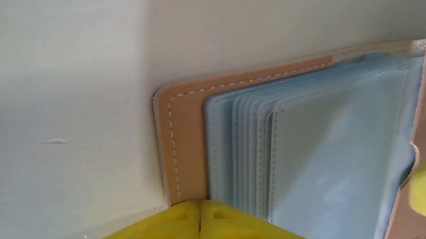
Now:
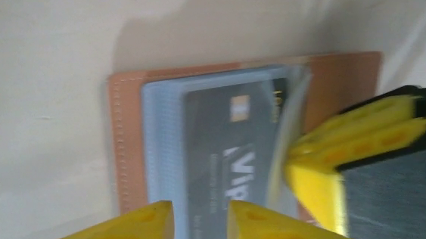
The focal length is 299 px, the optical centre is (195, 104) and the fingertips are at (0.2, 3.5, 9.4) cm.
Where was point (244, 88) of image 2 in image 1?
[348, 98]
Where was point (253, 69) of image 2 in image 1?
[351, 66]
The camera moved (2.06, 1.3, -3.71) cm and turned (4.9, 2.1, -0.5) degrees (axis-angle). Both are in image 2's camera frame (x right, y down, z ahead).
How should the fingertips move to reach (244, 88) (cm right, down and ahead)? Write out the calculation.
Same point in image 1: (348, 98)
Lens distortion: small
With the camera's turn undone = (348, 98) rotated by (-4.9, -2.1, 0.5) degrees = (335, 125)
Shift in x = 335 - 244 = 91 px
Pixels from centre = 335 - 195 = 140 px
Depth = (focal length * move right - pixels from centre * move ahead) / shift = (299 * 2.06 - 140 * (-3.71)) / 91 = (615.94 - (-519.4)) / 91 = 1135.34 / 91 = 12.5 cm
Right of the camera = (x - centre x) * depth / focal length = (244 - 195) * 12.5 / 299 = 2.0 cm
Down from the camera = (y - centre y) * depth / focal length = (88 - 104) * 12.5 / 299 = -0.7 cm
Offset = (right, down, depth) - fingertips = (2.0, -0.7, 12.5) - (0.2, 3.5, 9.4) = (1.8, -4.2, 3.1) cm
Between the fingers? no
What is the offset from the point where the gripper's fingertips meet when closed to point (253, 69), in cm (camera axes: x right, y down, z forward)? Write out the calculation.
Same point in image 1: (351, 66)
Lens distortion: small
With the camera's turn undone = (351, 66) rotated by (-4.9, -2.1, 0.5) degrees = (337, 93)
Shift in x = 337 - 253 = 84 px
Pixels from centre = 337 - 195 = 142 px
Depth = (focal length * move right - pixels from centre * move ahead) / shift = (299 * 2.06 - 142 * (-3.71)) / 84 = (615.94 - (-526.82)) / 84 = 1142.76 / 84 = 13.6 cm
Right of the camera = (x - centre x) * depth / focal length = (253 - 195) * 13.6 / 299 = 2.6 cm
Down from the camera = (y - centre y) * depth / focal length = (69 - 104) * 13.6 / 299 = -1.6 cm
Offset = (right, down, depth) - fingertips = (2.6, -1.6, 13.6) - (0.2, 3.5, 9.4) = (2.4, -5.1, 4.2) cm
Between the fingers? no
